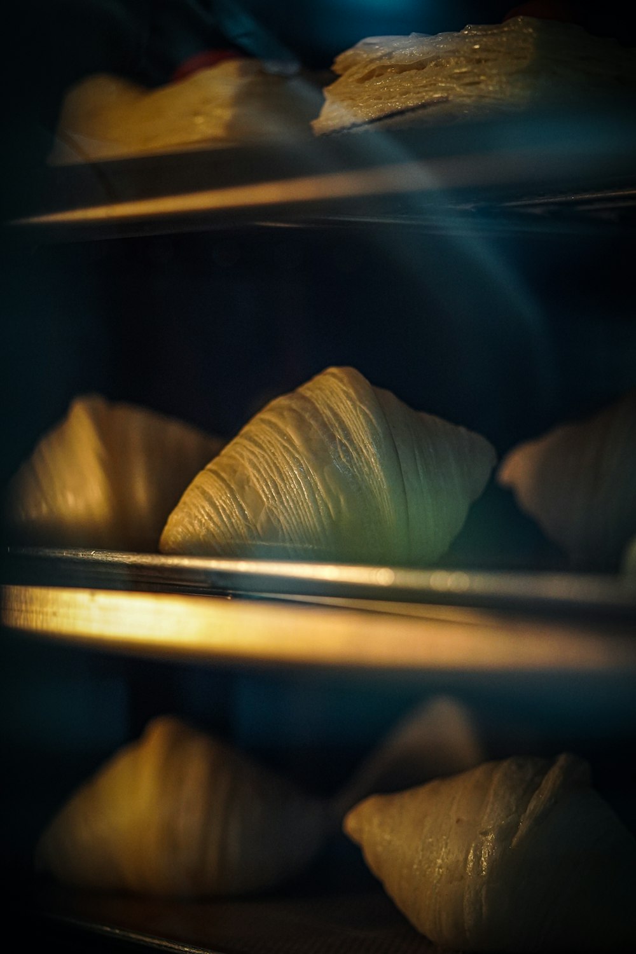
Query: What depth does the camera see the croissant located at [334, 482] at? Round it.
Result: approximately 19 in
